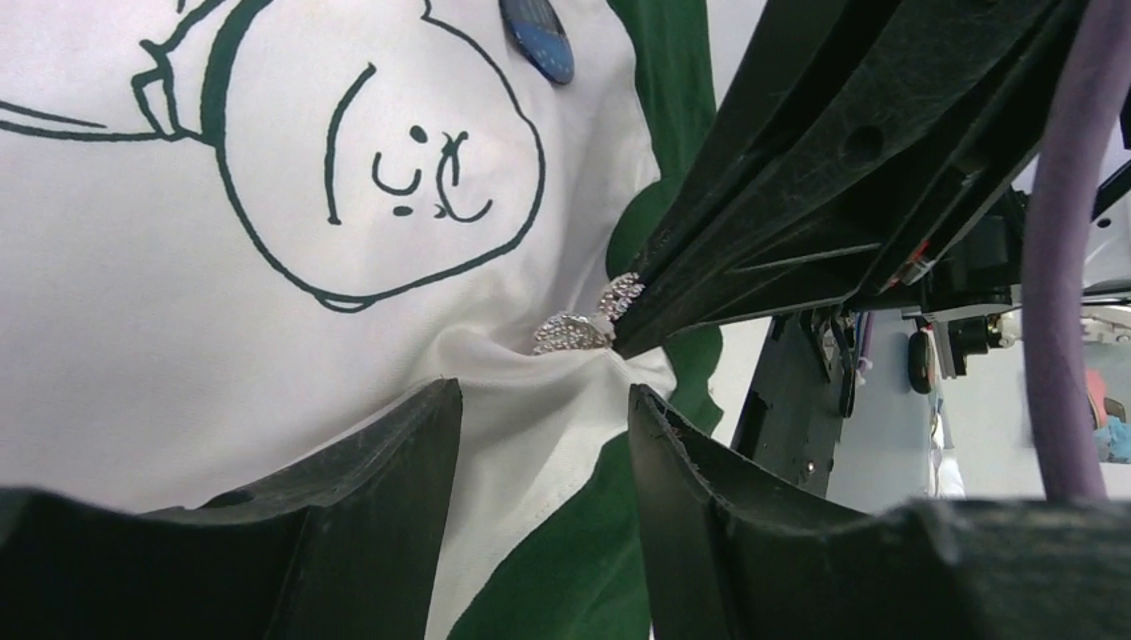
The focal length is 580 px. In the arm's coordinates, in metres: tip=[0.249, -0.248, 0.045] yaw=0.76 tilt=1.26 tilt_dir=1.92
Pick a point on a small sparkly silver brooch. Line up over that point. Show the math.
Small sparkly silver brooch: pixel (576, 328)
Going straight down, the gripper lands at: (541, 392)
Gap right in the picture ≈ 0.035 m
Gap up in the picture ≈ 0.024 m
Picture right, in the arm's axes = (cos(yaw), sin(yaw)) = (cos(0.76), sin(0.76)) = (0.725, 0.689)
Picture up, in the arm's axes = (-sin(yaw), cos(yaw)) = (-0.689, 0.725)
Move = gap right × picture right + gap up × picture up = 0.035 × (0.725, 0.689) + 0.024 × (-0.689, 0.725) = (0.009, 0.042) m
Target = tip + move = (0.249, -0.248) + (0.009, 0.042) = (0.258, -0.206) m
Distance to move = √(0.009² + 0.042²) = 0.043 m
Already lined up (within 0.02 m)? 0.043 ≥ 0.02, so no
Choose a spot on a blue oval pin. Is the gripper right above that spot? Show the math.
Blue oval pin: pixel (535, 34)
Going straight down, the gripper lands at: (541, 392)
Gap right in the picture ≈ 0.024 m
Gap up in the picture ≈ 0.131 m
Picture right, in the arm's axes = (cos(yaw), sin(yaw)) = (cos(0.76), sin(0.76)) = (0.725, 0.689)
Picture up, in the arm's axes = (-sin(yaw), cos(yaw)) = (-0.689, 0.725)
Move = gap right × picture right + gap up × picture up = 0.024 × (0.725, 0.689) + 0.131 × (-0.689, 0.725) = (-0.073, 0.112) m
Target = tip + move = (0.249, -0.248) + (-0.073, 0.112) = (0.176, -0.136) m
Distance to move = √((-0.073)² + 0.112²) = 0.134 m
Lined up (within 0.02 m)? 0.134 ≥ 0.02, so no
